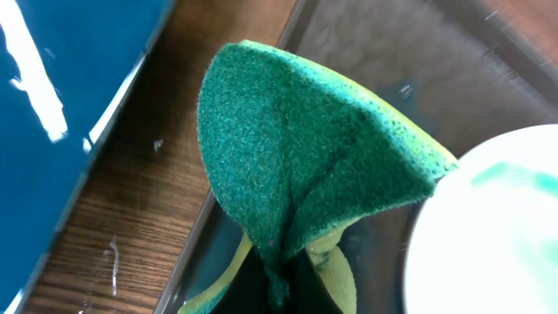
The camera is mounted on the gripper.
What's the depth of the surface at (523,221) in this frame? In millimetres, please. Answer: 204 mm
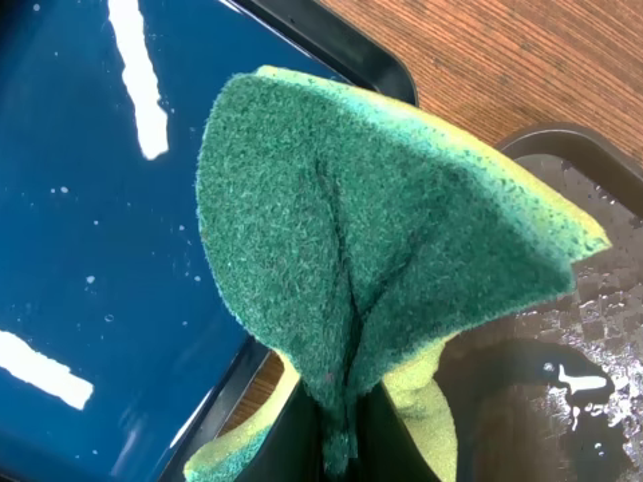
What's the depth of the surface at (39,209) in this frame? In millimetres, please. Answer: 210 mm
